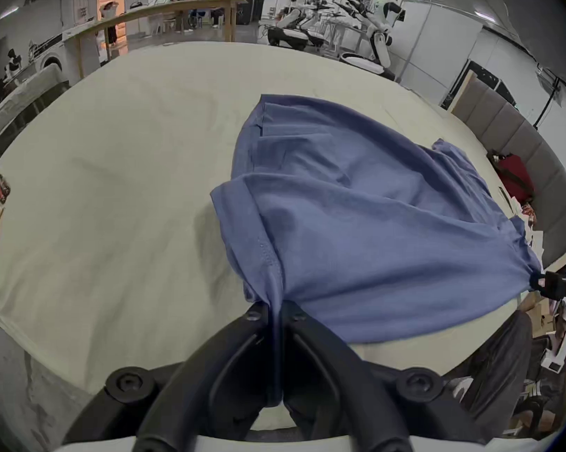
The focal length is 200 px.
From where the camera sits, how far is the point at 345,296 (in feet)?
0.519

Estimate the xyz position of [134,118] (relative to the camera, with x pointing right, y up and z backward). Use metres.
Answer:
(-0.244, 0.176, -0.233)

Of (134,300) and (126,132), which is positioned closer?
(134,300)

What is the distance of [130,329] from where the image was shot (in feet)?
0.366

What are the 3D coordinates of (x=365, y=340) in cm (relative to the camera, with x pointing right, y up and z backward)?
(7.3, -10.1, -14.8)

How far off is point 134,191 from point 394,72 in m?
4.021

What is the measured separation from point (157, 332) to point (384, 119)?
535 mm

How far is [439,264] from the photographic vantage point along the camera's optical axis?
181 mm

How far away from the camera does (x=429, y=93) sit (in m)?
1.915

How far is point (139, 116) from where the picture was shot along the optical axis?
0.782 ft

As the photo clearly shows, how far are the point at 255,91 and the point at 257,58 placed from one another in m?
0.334

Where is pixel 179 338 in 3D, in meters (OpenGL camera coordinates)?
(-0.076, -0.086, -0.121)

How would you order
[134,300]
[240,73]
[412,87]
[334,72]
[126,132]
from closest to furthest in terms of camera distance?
1. [134,300]
2. [126,132]
3. [240,73]
4. [334,72]
5. [412,87]

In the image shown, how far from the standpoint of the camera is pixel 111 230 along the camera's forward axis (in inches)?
5.67

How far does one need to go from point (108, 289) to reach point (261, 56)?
759mm

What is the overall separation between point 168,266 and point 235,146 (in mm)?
147

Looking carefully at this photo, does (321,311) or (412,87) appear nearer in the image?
(321,311)

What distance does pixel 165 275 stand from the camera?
14.0 centimetres

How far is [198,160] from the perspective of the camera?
20.5cm

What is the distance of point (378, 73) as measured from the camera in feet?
5.646

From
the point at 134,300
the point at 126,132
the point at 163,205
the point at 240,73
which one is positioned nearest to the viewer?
the point at 134,300

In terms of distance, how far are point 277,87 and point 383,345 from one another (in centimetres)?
47.0

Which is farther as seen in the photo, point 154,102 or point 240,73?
point 240,73
